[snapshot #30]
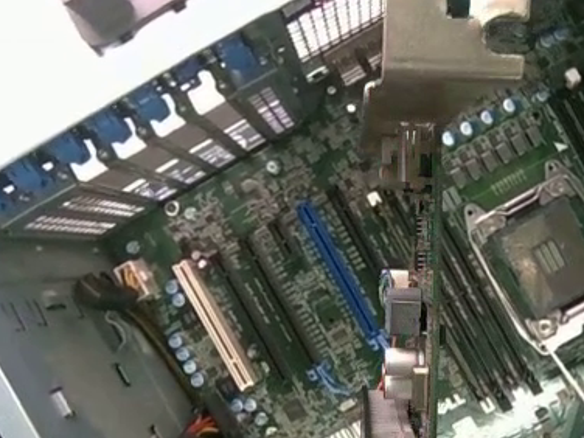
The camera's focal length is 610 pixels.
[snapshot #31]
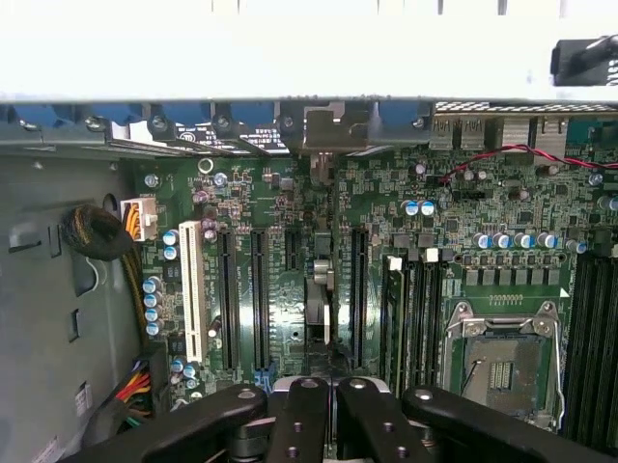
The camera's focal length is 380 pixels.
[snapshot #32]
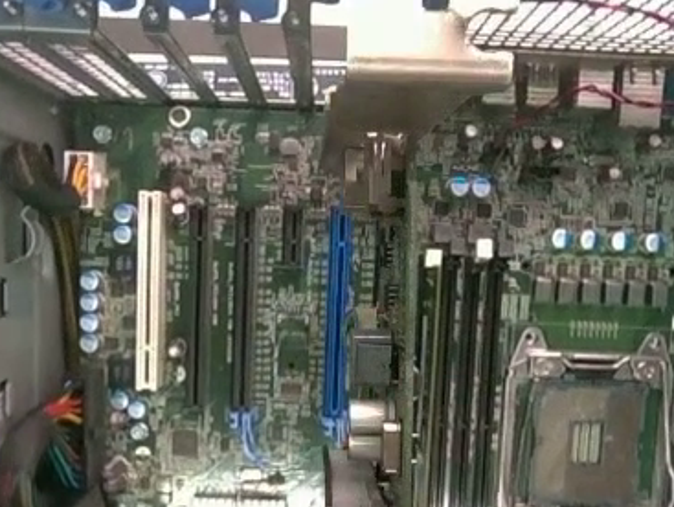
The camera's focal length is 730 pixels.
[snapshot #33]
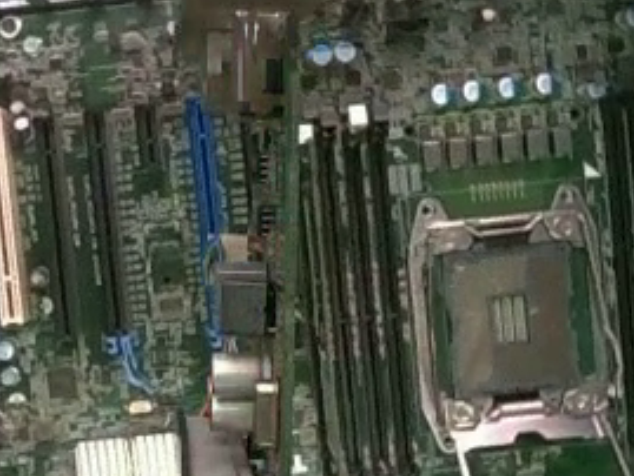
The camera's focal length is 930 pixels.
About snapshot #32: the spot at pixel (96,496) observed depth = 29 centimetres
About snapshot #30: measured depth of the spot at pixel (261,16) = 24 centimetres
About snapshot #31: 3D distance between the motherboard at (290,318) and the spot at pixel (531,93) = 19 centimetres
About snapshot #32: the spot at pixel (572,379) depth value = 32 centimetres
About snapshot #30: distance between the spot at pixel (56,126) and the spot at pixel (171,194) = 14 centimetres
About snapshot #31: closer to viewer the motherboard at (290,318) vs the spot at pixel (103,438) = The spot at pixel (103,438)
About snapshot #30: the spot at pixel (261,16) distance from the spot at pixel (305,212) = 15 centimetres
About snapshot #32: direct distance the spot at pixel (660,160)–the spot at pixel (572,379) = 10 centimetres
